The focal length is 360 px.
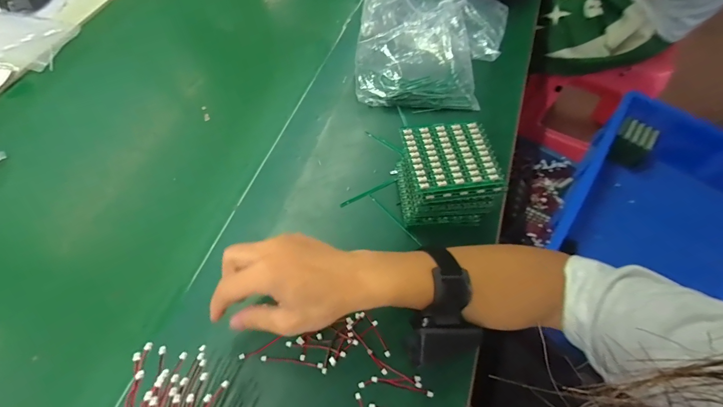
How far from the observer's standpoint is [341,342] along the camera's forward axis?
0.351m

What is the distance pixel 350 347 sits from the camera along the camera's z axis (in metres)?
0.349

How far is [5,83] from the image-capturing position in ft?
1.660

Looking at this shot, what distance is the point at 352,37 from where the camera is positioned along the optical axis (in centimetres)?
52.7

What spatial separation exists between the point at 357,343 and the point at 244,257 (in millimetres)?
141

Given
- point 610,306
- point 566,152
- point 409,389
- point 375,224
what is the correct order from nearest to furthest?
point 610,306
point 409,389
point 375,224
point 566,152

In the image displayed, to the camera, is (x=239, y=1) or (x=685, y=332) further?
(x=239, y=1)

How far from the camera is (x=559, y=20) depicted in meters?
0.978

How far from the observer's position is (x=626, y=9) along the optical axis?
0.929m

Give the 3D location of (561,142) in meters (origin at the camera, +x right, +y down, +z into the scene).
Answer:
(0.731, -0.222, 1.324)

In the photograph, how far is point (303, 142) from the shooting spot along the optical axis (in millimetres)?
475

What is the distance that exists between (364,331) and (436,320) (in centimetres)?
8.1

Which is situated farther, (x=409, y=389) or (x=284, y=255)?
(x=409, y=389)

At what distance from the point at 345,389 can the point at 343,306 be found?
106 mm

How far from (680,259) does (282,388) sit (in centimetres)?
125.2

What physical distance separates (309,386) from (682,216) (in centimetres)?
119.5

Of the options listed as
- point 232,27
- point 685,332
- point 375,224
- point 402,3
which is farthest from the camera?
point 232,27

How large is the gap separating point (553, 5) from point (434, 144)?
0.896 metres

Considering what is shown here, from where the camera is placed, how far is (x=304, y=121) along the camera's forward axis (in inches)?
19.31

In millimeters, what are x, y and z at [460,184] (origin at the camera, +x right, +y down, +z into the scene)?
(96, -18, 349)

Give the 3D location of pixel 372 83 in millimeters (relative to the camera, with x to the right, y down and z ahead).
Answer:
(15, -166, 499)

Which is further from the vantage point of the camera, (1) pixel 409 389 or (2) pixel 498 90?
(2) pixel 498 90

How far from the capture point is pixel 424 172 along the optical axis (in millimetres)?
351
